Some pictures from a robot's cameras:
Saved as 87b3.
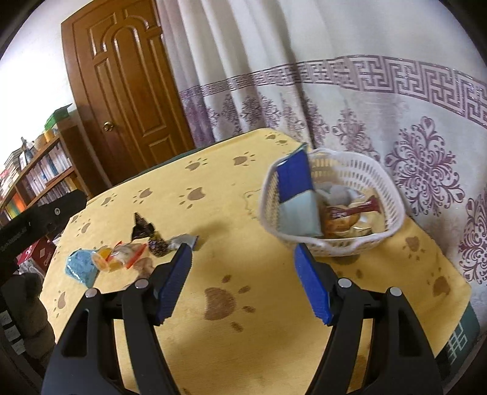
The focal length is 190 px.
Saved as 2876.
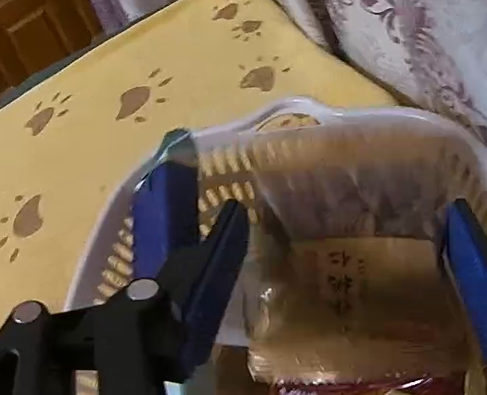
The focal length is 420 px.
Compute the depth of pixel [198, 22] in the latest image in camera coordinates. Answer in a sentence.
The distance from the camera to pixel [198, 22] in the latest image is 42.9 cm.
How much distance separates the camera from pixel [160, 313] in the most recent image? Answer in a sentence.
From the lens, pixel [160, 313] in the most recent image is about 8.1 cm away.
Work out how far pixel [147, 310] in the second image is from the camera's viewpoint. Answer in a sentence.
The estimated depth of pixel [147, 310] in the second image from the camera is 7.9 cm.
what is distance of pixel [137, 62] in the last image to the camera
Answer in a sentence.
Measured from the camera, pixel [137, 62] in the last image is 41.8 cm away.
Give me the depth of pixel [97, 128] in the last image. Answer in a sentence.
The z-distance from the camera to pixel [97, 128] in the last image is 36.7 cm.
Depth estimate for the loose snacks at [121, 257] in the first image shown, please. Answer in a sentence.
Looking through the camera, the loose snacks at [121, 257] in the first image shown is about 25.1 cm away.
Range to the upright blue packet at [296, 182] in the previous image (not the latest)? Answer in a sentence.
In camera coordinates, the upright blue packet at [296, 182] in the previous image (not the latest) has a depth of 22.1 cm.
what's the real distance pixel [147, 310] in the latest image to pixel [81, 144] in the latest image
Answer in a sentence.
Pixel [147, 310] in the latest image and pixel [81, 144] in the latest image sit about 31.8 cm from each other.
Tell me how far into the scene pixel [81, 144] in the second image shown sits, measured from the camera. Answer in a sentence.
The camera sees pixel [81, 144] in the second image shown at a depth of 36.2 cm.
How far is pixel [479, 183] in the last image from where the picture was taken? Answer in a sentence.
The scene depth at pixel [479, 183] in the last image is 13.1 cm.
